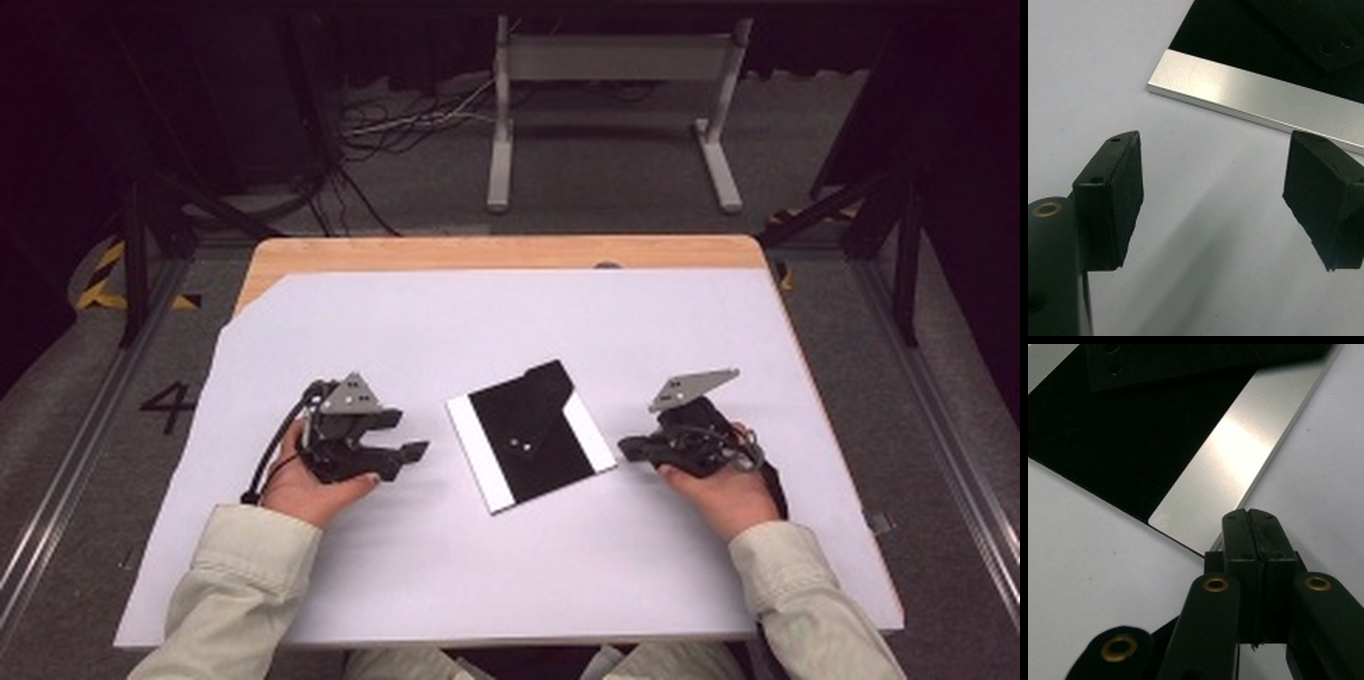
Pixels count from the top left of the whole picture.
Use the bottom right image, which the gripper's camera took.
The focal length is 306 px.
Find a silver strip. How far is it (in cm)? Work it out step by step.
Pixel: (1244, 455)
Edge pixels: (1215, 428), (1266, 462)
Apparent span = sqrt((1266 - 1215)^2 + (462 - 428)^2) = 61 px
Actual span: about 2.9 cm
Distance = focal length * actual span / apparent span = 306 * 2.9 / 61 = 14.5 cm
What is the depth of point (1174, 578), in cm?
12.2
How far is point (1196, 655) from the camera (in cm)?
4.9
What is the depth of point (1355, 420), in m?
0.144
